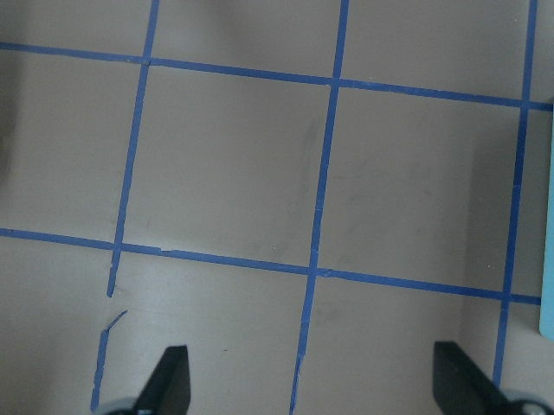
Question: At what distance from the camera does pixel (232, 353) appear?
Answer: 0.492 m

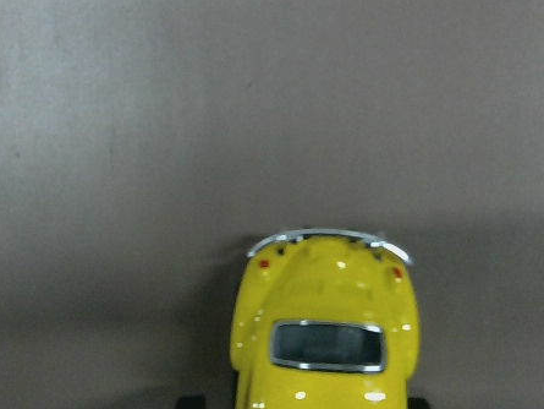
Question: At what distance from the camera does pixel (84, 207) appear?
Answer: 0.167 m

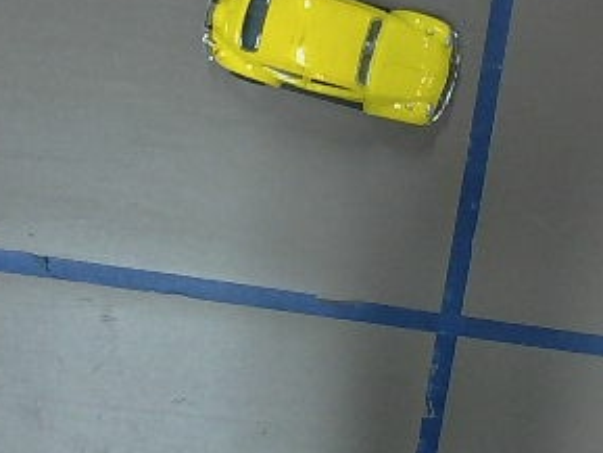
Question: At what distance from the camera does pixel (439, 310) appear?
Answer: 0.454 m

